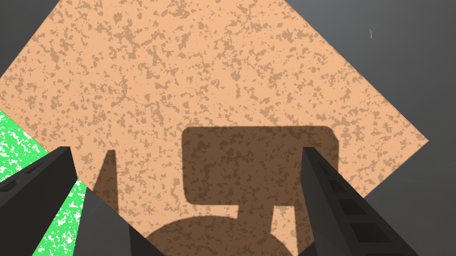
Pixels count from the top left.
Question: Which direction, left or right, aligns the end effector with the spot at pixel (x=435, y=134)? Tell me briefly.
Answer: Right for the spot at pixel (x=435, y=134).

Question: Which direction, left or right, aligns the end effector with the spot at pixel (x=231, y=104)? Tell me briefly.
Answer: Right for the spot at pixel (x=231, y=104).

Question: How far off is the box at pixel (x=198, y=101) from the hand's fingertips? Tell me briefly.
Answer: The box is 41mm away.

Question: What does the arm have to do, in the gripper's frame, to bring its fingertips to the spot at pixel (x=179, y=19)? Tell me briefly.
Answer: 8mm to the left, 42mm up and 51mm forward.

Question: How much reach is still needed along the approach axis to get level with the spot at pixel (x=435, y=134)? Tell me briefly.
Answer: About 108mm, forward only.

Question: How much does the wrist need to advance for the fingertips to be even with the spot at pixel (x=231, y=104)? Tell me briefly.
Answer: About 39mm.

